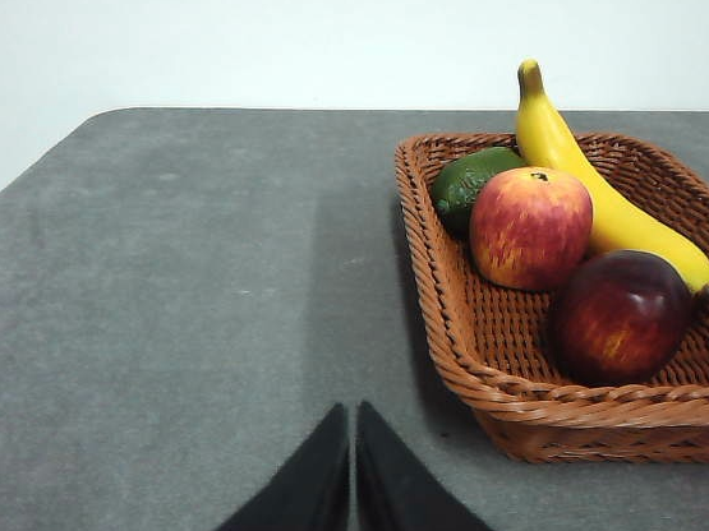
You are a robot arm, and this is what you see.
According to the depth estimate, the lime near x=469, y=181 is 38.4 cm from the camera.
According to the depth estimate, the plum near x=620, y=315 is 25.8 cm from the camera.
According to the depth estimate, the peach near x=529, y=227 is 32.1 cm from the camera.
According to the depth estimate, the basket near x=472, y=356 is 22.7 cm from the camera.
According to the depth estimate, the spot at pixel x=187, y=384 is 29.3 cm from the camera.
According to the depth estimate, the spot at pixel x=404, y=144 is 42.9 cm from the camera.
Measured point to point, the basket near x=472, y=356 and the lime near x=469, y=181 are 18.4 cm apart.
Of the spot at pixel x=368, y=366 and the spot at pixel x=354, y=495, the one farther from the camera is the spot at pixel x=368, y=366.
